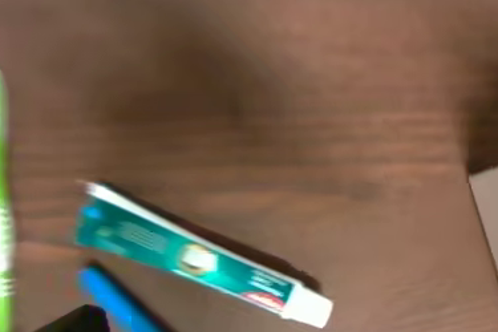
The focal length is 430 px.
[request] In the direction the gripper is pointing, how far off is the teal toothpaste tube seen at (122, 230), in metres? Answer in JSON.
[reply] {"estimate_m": 0.120}
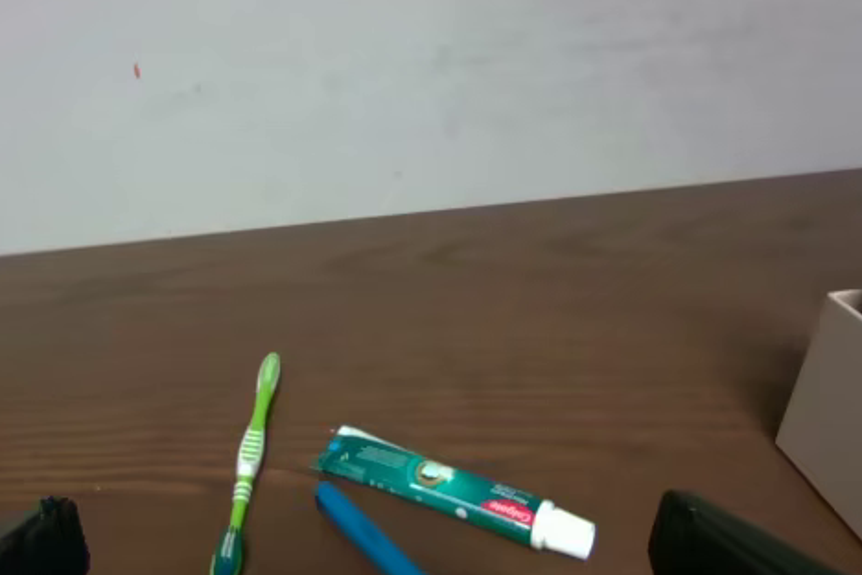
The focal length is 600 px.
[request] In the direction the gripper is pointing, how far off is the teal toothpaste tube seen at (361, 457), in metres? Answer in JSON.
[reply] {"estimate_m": 0.179}
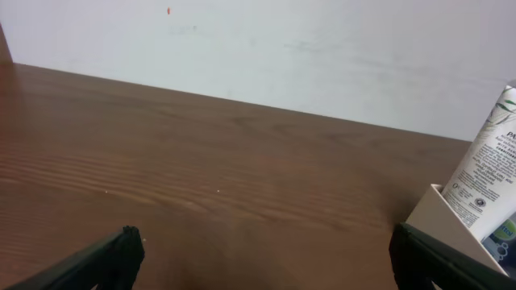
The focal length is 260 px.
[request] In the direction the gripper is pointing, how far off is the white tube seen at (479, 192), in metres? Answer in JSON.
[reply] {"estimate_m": 0.123}
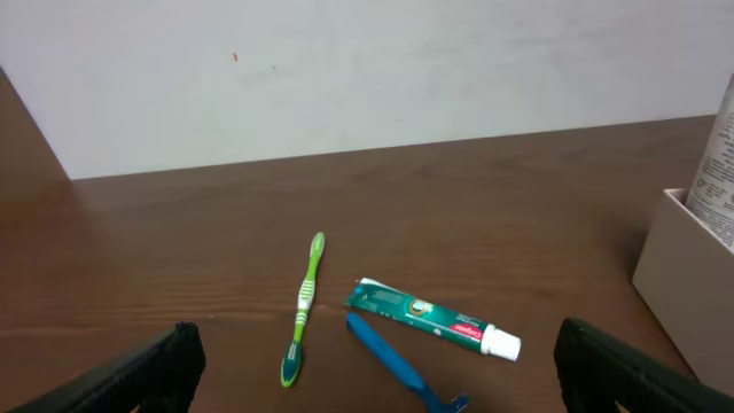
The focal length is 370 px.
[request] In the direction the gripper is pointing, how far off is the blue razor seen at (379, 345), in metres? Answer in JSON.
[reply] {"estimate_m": 0.129}
